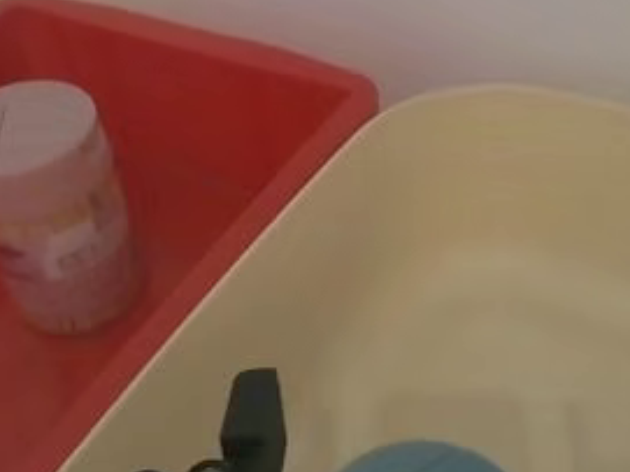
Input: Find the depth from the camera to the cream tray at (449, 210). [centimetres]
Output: 30.8cm
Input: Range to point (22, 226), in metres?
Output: 0.293m
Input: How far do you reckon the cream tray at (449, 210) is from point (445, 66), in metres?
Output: 0.067m
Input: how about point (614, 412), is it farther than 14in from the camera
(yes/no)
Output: no
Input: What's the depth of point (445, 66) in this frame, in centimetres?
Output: 34.5cm
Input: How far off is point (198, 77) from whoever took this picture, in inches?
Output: 13.4in
